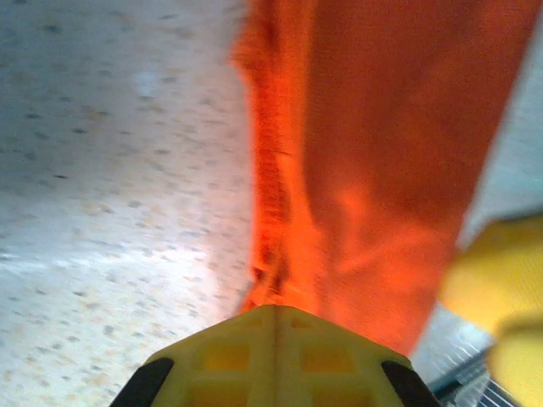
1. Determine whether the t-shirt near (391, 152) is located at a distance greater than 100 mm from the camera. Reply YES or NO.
YES.
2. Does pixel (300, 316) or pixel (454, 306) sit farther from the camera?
Pixel (454, 306) sits farther back.
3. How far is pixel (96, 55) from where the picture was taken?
Close to 93 mm.
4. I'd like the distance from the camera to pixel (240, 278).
Pixel (240, 278) sits about 159 mm away.
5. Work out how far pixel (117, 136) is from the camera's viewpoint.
Roughly 104 mm.
